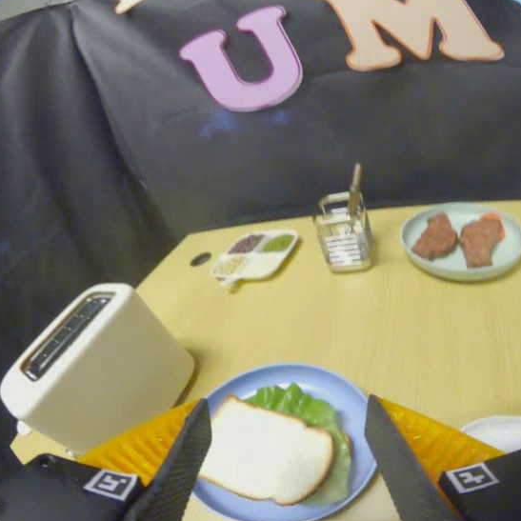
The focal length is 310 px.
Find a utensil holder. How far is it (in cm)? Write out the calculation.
Pixel: (343, 233)
Opposite edges: (318, 236), (368, 228)
Size in the image = √((368 - 318)² + (236 - 228)²) = 51 px
Real size ≈ 7.9 cm
Depth = focal length × real size / size in the image = 310 × 7.9 / 51 = 48.0 cm
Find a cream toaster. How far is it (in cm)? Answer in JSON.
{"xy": [98, 369], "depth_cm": 26.4}
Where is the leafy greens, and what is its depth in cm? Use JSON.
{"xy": [298, 404], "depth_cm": 30.0}
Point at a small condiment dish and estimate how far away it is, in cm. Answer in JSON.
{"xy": [255, 254], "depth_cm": 59.2}
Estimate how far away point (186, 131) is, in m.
0.71
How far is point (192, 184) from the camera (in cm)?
82.1
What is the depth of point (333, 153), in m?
0.66
